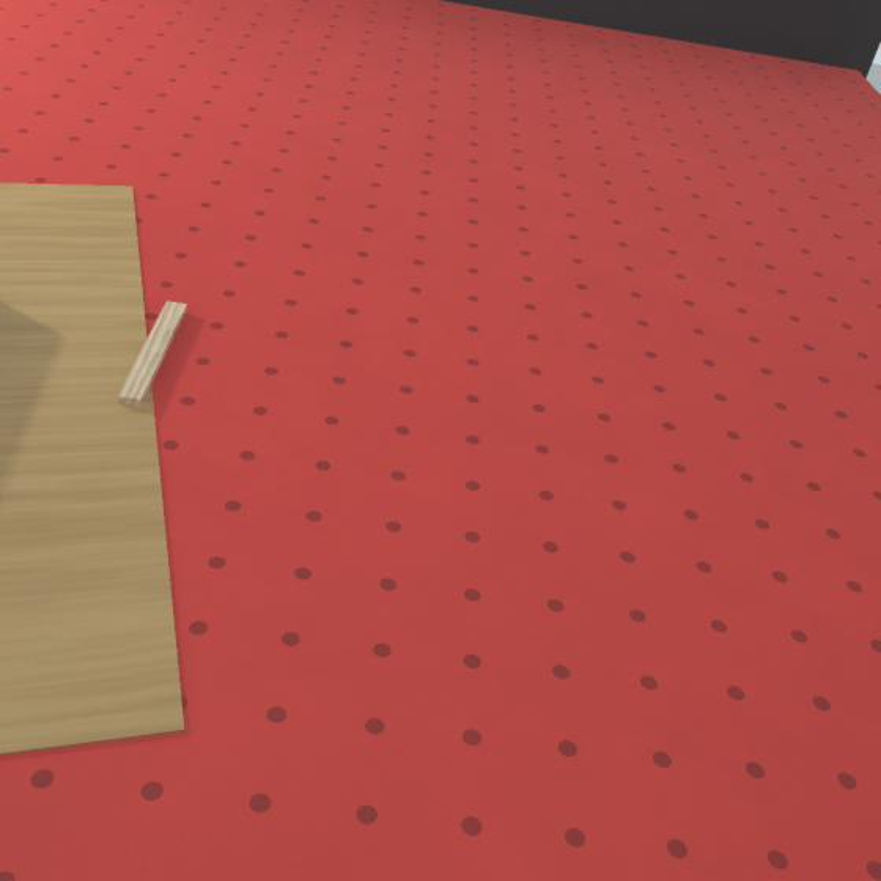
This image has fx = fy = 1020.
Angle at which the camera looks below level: 37 degrees
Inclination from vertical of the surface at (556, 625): 90 degrees
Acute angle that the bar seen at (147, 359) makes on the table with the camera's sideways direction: 87 degrees
